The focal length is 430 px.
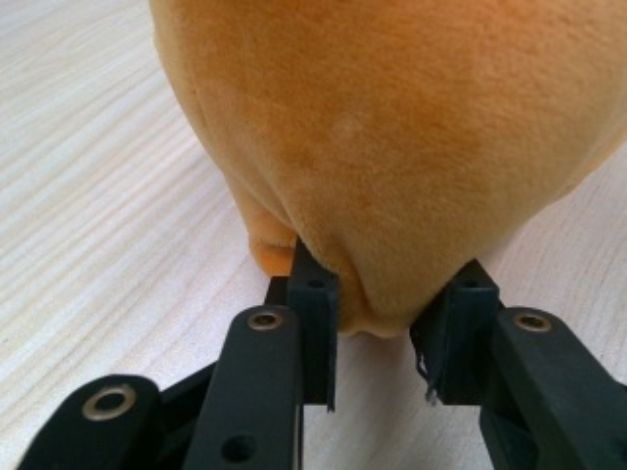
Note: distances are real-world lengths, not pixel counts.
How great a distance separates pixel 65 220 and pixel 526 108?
0.157 metres

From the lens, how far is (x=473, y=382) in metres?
0.077

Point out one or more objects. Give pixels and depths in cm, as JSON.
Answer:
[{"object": "orange plush", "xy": [412, 147], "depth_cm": 7.4}]

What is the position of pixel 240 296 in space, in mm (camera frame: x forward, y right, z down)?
(132, -22, 19)

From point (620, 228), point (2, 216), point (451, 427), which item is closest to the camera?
point (451, 427)

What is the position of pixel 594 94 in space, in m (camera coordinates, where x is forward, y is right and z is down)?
(0.066, 0.046, -0.023)

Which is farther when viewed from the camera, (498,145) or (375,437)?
(375,437)

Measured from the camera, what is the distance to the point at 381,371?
0.372ft

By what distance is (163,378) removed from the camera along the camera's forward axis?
11.9 cm

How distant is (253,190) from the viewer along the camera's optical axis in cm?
8.6

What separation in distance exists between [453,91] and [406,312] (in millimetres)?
43

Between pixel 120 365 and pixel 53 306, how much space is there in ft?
0.112

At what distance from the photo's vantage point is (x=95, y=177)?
0.172 meters

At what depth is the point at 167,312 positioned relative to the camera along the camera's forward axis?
0.132m

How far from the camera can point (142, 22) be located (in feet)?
0.806

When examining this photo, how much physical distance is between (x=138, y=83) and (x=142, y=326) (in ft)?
0.435

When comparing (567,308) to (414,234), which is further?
(567,308)

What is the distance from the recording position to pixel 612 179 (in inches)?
5.62
